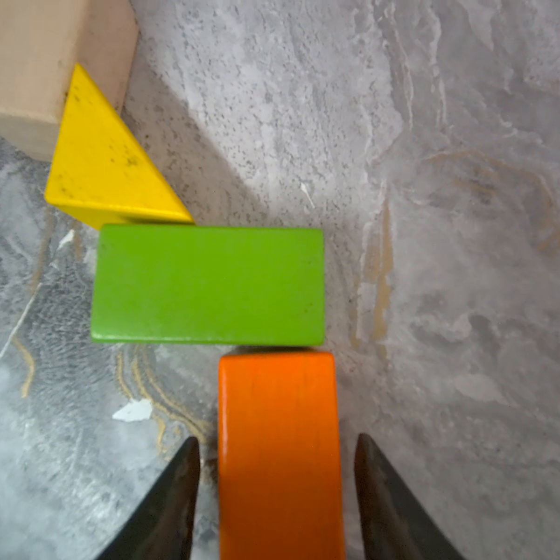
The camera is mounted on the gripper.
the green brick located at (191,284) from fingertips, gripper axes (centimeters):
left 2.4 / up 4.9 / forward 1.0
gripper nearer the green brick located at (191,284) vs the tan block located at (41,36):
green brick
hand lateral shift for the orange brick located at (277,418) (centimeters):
left 0.1
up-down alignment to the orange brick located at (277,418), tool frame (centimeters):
up 2.3
